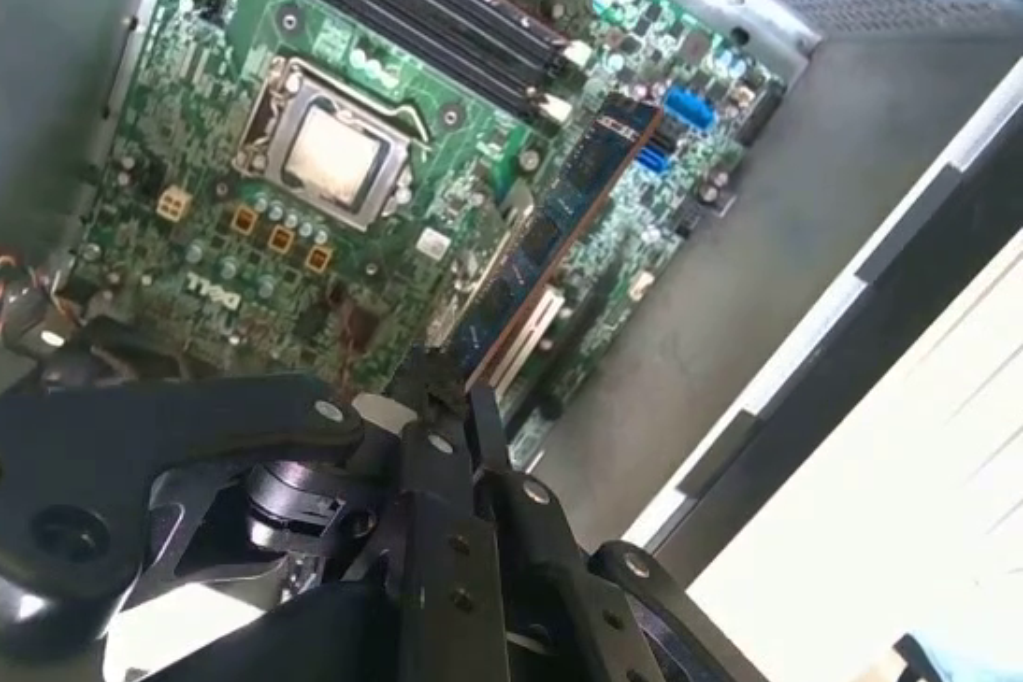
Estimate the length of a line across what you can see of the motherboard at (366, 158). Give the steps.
Physical span ≈ 25.0 cm
Endpoints: (131, 82), (670, 258)
Apparent span = √((670 - 131)² + (258 - 82)²) = 567 px
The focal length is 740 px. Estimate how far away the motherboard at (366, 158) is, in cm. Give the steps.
Depth = focal length · physical span / apparent span = 740 · 25.0 / 567 = 32.6 cm
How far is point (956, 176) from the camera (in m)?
0.180
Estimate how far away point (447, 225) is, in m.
0.338
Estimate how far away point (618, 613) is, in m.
0.093
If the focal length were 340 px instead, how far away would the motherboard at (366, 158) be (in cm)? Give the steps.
Depth = focal length · physical span / apparent span = 340 · 25.0 / 567 = 15.0 cm
